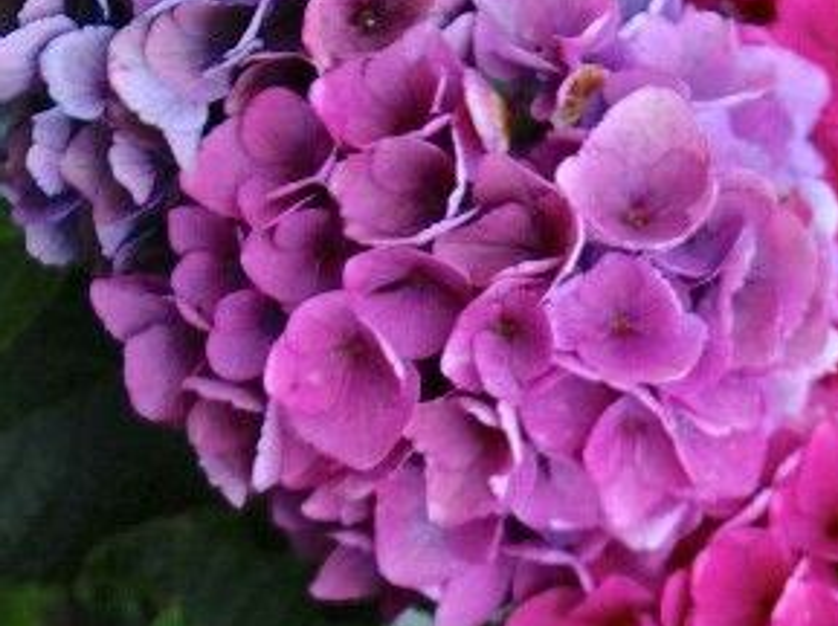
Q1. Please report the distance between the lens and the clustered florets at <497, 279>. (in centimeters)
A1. around 68 cm

